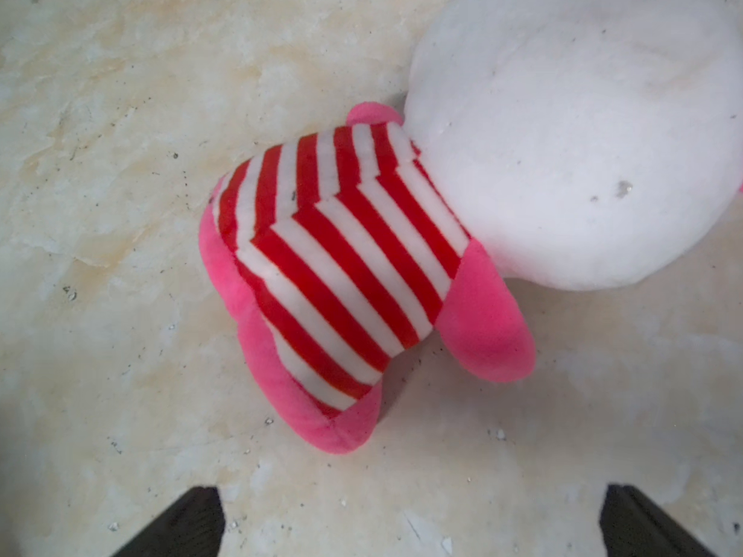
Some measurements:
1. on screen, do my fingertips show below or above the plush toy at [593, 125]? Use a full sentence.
The fingertips appear below the plush toy at [593, 125] in the shot.
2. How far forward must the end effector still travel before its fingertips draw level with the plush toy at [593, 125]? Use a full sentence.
Looking down the gripper's axis, the fingertips are behind the plush toy by 5.0 cm.
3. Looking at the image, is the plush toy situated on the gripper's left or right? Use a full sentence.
With respect to the fingers, the plush toy is located on the right.
